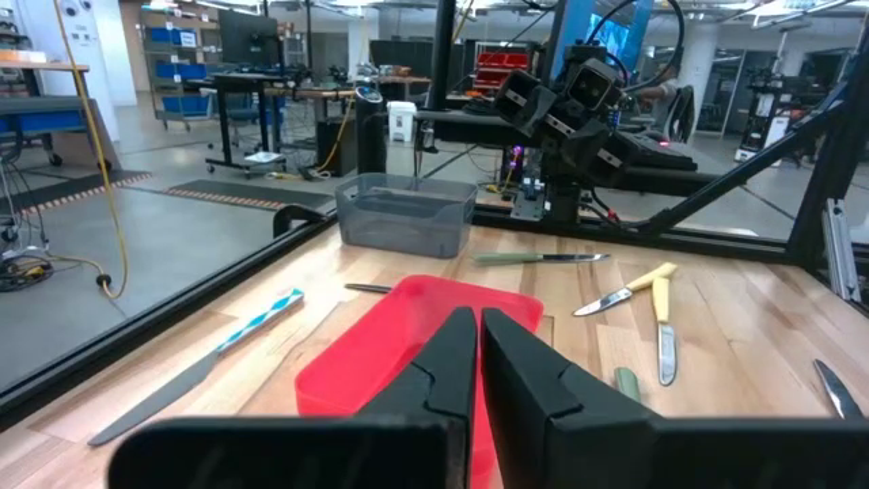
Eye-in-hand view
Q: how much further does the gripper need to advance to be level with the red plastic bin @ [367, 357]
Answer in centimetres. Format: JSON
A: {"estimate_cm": 20.4}
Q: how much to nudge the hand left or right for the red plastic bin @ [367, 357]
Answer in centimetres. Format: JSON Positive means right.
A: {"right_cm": -6.8}
